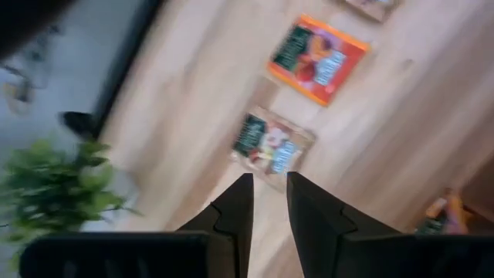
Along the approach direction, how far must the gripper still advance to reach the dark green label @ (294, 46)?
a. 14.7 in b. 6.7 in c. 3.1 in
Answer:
b. 6.7 in
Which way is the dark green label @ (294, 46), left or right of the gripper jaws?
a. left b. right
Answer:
b. right
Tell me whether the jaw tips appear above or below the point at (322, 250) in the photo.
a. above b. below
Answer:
a. above
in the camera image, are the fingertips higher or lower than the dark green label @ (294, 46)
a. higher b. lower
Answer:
b. lower
